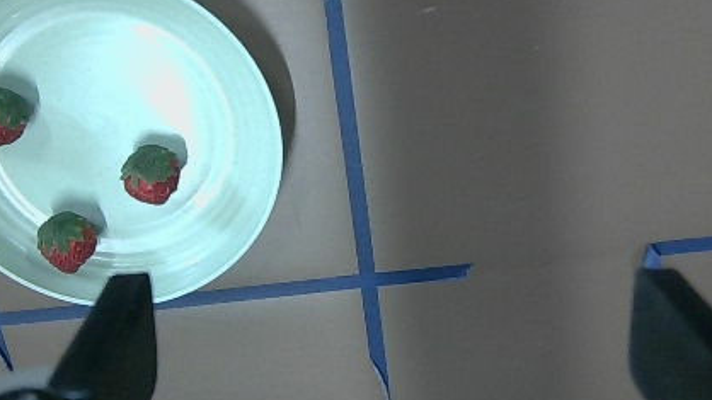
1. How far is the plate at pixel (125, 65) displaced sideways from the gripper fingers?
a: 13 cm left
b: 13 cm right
a
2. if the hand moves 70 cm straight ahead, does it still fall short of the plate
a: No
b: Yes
a
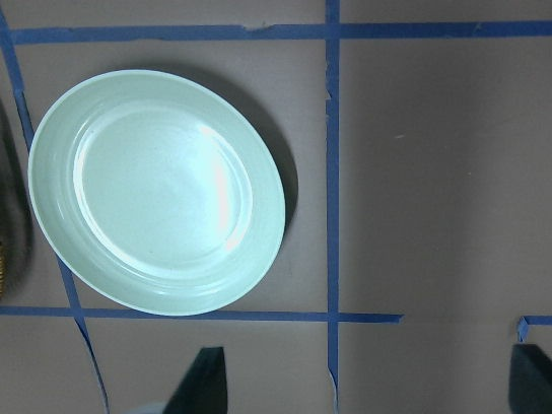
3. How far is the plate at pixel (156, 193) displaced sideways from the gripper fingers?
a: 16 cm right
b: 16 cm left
b
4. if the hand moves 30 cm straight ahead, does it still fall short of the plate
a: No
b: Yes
a
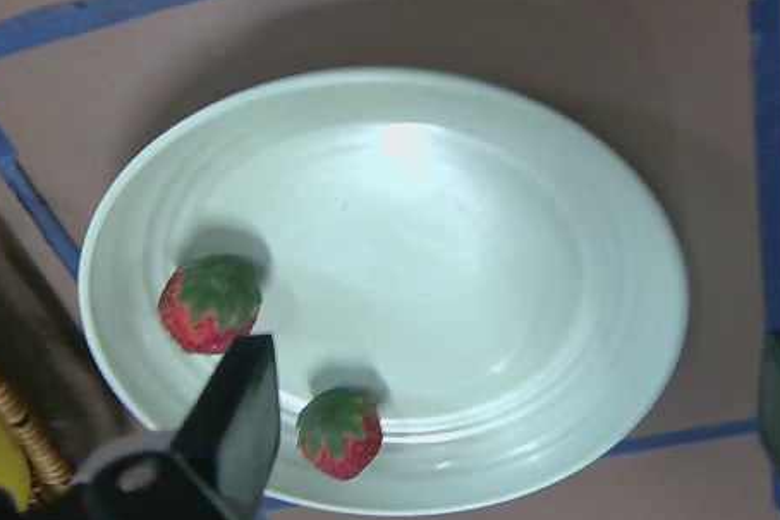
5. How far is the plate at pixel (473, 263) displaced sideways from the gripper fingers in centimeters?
1 cm left
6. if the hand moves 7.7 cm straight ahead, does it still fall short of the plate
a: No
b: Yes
b
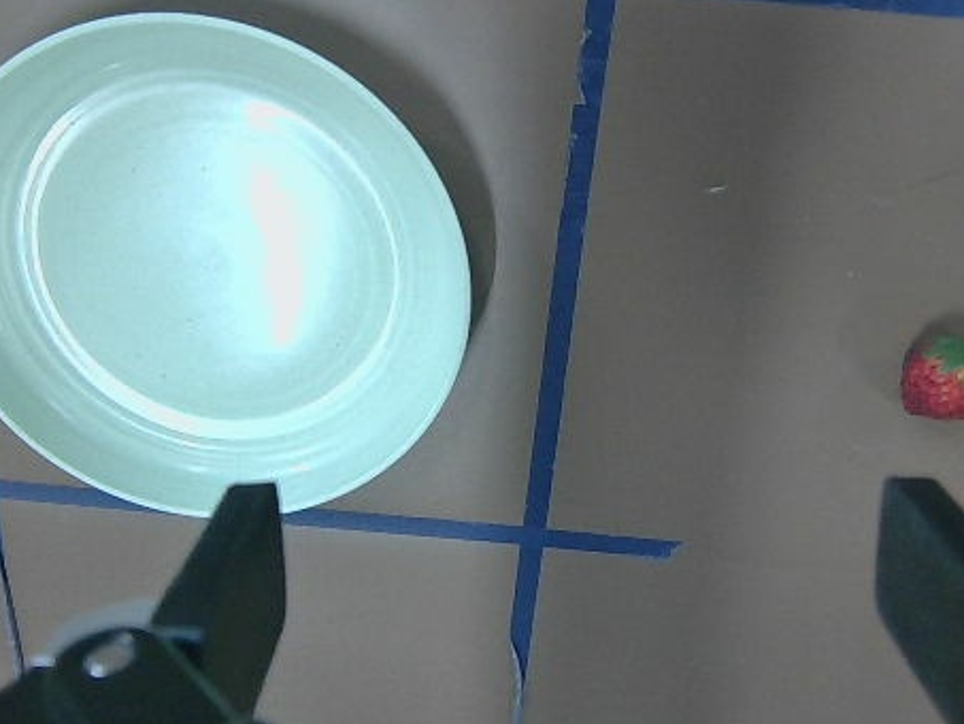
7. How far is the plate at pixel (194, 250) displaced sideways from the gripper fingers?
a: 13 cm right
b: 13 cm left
b
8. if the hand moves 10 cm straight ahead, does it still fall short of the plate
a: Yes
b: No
a
